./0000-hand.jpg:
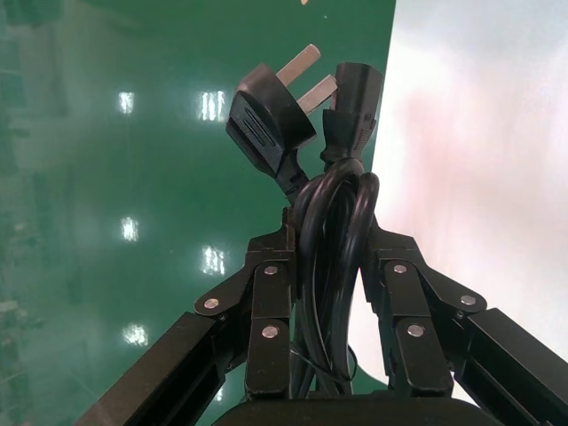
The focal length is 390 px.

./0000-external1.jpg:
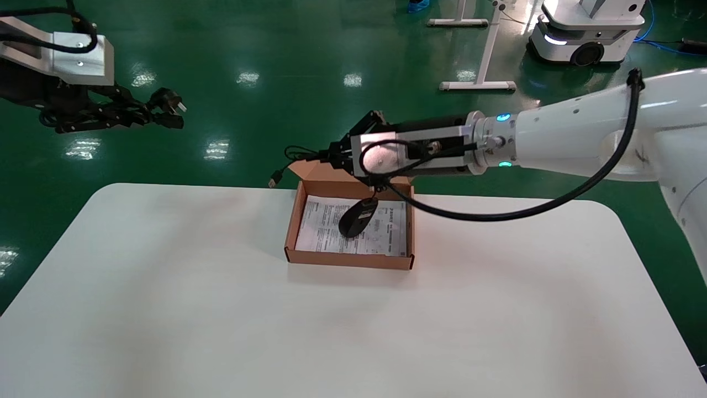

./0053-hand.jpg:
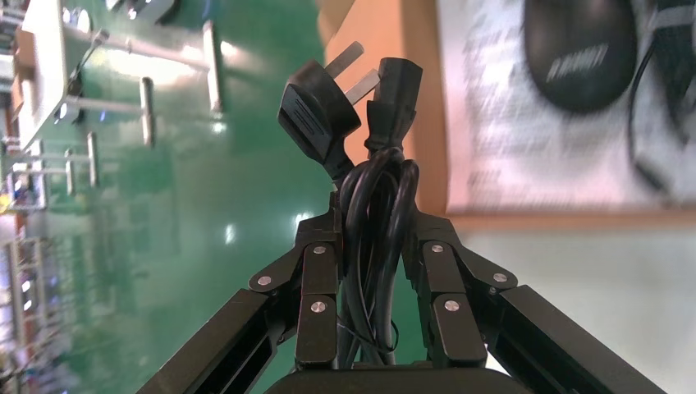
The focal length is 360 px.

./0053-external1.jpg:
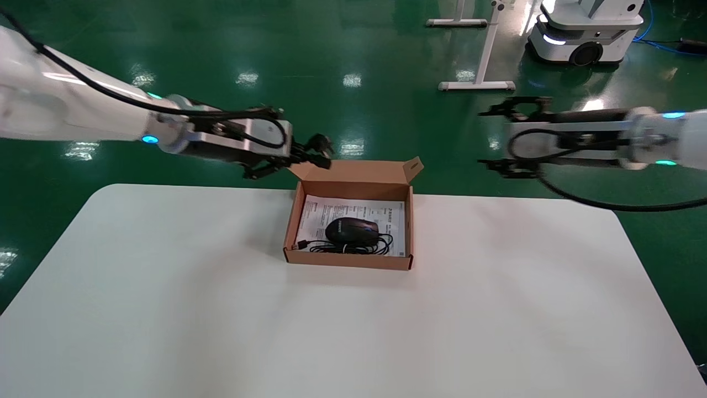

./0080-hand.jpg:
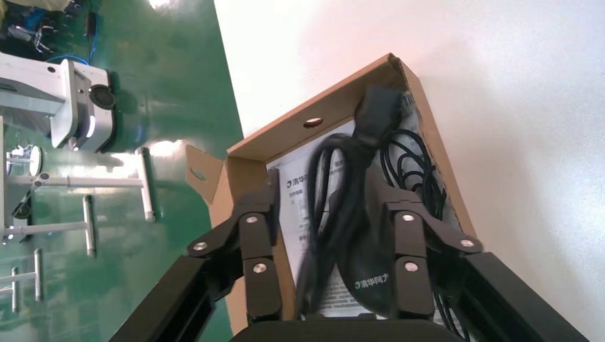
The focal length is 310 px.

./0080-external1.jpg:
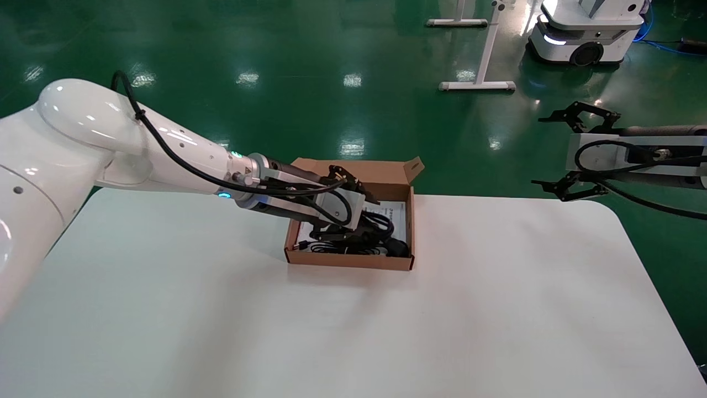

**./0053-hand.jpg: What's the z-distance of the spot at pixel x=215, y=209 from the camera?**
Looks like 207.1 cm.

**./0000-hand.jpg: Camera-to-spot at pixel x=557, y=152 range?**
Looks like 48.9 cm.

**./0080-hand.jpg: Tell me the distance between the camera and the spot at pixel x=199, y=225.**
Around 173.3 cm.

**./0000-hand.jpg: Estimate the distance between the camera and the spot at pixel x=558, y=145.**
It's about 48.7 cm away.

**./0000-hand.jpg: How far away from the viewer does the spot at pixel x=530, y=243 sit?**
Approximately 52.5 cm.

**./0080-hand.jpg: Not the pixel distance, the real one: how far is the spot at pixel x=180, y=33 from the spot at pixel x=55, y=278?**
My estimate is 251.1 cm.

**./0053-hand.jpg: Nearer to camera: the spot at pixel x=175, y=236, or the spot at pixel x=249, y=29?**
The spot at pixel x=249, y=29, by the look of it.

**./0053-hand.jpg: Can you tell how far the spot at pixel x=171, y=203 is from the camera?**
Maybe 238.4 cm.

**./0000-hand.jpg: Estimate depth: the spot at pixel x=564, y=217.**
Close to 49.8 cm.

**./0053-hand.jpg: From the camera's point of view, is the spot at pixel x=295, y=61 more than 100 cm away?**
Yes.

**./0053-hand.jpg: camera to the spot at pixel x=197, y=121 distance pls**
214.3 cm or so.

